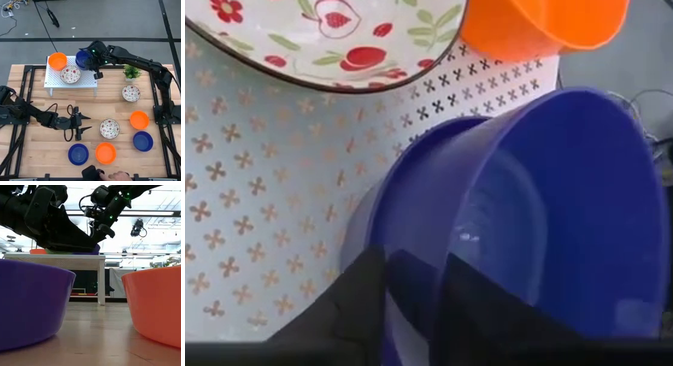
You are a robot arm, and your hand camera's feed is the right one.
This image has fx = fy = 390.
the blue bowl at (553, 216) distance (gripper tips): 7.8cm
